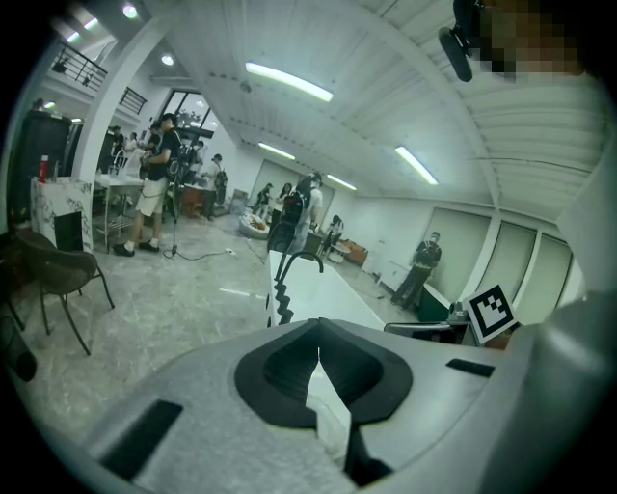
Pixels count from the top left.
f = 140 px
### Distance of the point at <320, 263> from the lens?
~0.79 metres

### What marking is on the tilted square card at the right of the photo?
It has a black-and-white blocky square pattern, like a fiducial marker.

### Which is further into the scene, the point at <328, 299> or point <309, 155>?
Point <309, 155>

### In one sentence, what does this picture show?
A fisheye view from a gripper shows a bright indoor hall where several people stand among tables and equipment, with a chair on the left.

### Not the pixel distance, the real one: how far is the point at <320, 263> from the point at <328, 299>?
~0.75 metres

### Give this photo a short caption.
People working in a bright hall

